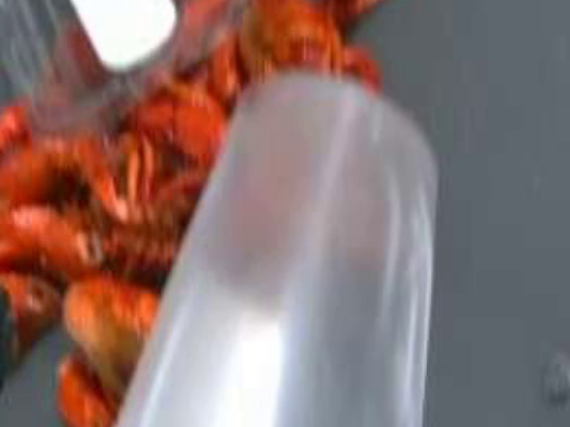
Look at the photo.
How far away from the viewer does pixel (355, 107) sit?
About 15.9 centimeters.
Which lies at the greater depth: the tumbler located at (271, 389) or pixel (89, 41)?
Pixel (89, 41).
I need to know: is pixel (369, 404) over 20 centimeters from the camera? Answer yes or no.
No.
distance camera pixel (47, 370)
About 24.9 centimeters.
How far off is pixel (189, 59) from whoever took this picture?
About 25.0 centimeters.
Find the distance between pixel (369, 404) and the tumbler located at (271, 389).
About 2.1 centimeters.
